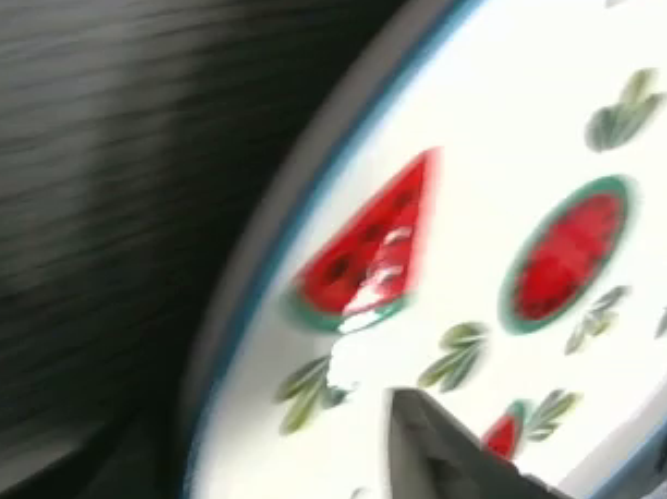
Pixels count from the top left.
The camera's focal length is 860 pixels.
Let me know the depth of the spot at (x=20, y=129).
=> 10 centimetres
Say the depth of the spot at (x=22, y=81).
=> 10 centimetres
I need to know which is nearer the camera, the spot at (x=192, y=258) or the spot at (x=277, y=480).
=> the spot at (x=192, y=258)
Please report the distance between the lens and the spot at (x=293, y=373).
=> 15 centimetres
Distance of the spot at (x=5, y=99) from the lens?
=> 10 centimetres
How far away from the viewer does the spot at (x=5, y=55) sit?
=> 10 centimetres
